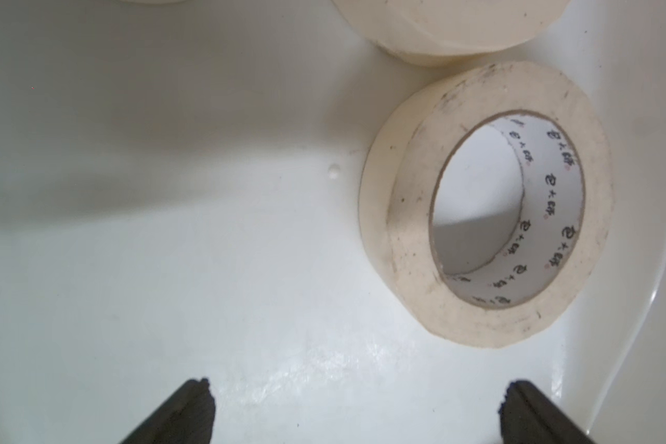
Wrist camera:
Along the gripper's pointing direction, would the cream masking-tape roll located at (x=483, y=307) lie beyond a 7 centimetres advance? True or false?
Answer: False.
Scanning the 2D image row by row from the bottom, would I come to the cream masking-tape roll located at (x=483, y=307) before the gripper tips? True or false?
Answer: False.
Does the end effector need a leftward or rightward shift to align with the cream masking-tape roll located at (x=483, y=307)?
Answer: Right.
